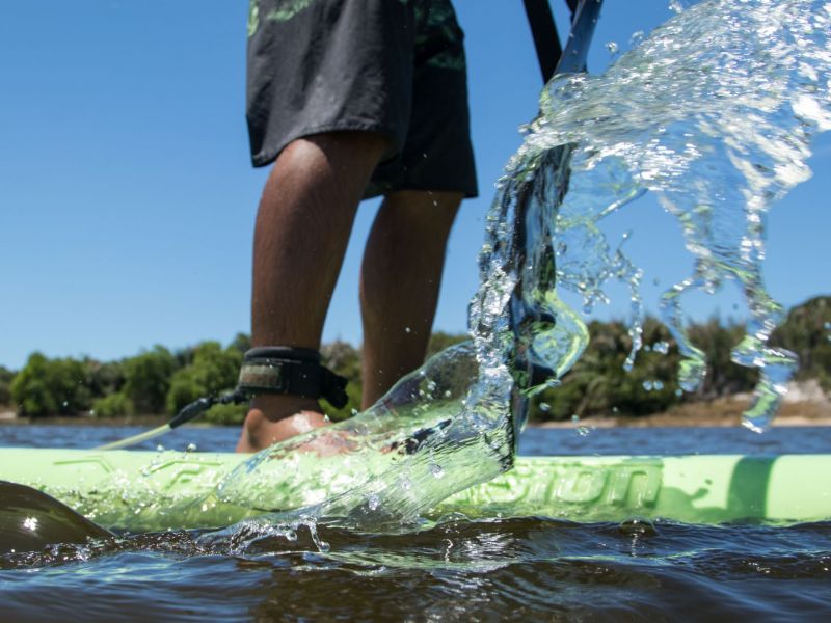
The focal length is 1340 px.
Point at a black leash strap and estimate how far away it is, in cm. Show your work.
Position in the image: (275, 381)
Opposite edges: (167, 423), (344, 377)
Apparent span = sqrt((344 - 167)^2 + (423 - 377)^2) = 183 px
Actual span: about 24.0 cm
Distance from the camera = focal length * actual span / apparent span = 1340 * 24.0 / 183 = 175.7 cm
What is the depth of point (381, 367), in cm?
201.1
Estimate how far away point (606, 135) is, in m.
1.59
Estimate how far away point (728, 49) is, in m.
1.64
